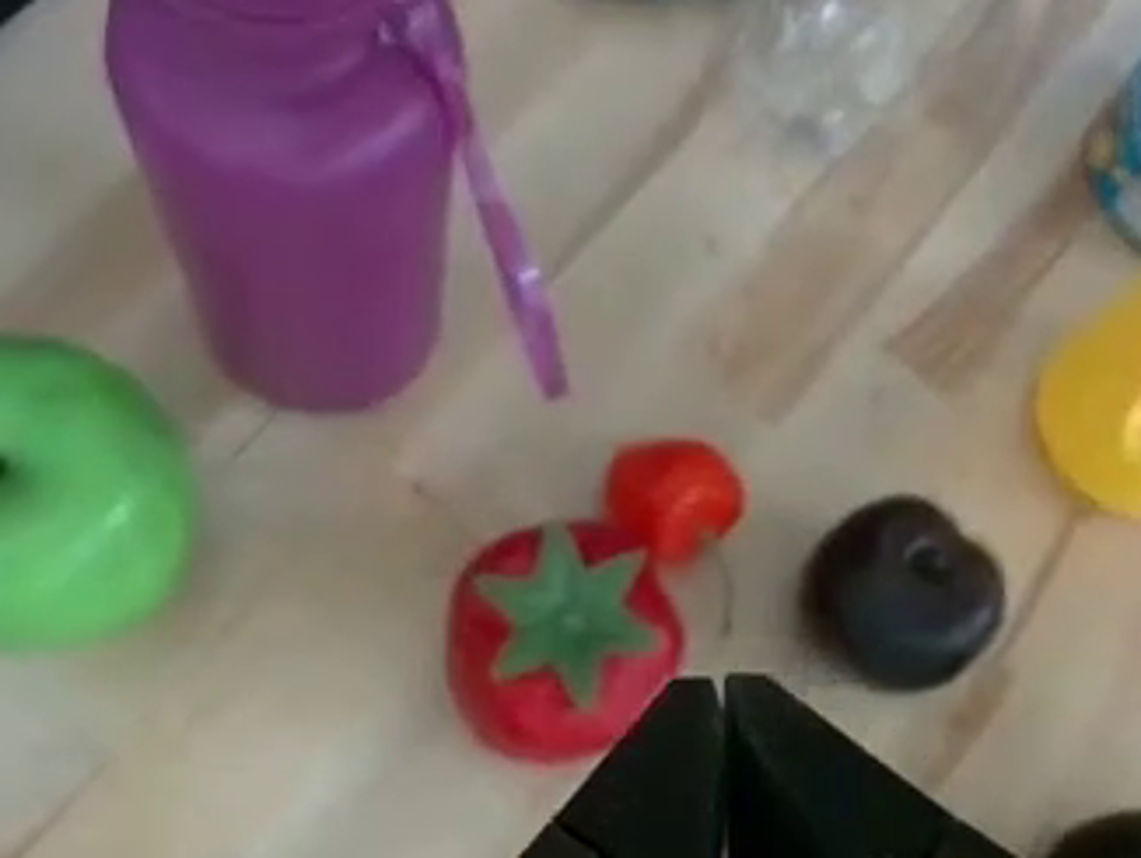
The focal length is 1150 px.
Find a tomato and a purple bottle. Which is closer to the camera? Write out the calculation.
Tomato: pixel (565, 642), depth ~ 28.4 cm
Purple bottle: pixel (278, 40), depth ~ 20.6 cm
Depths: 20.6 < 28.4
Closer to the camera: purple bottle
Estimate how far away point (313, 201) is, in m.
0.237
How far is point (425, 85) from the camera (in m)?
0.234
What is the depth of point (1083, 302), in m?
0.416
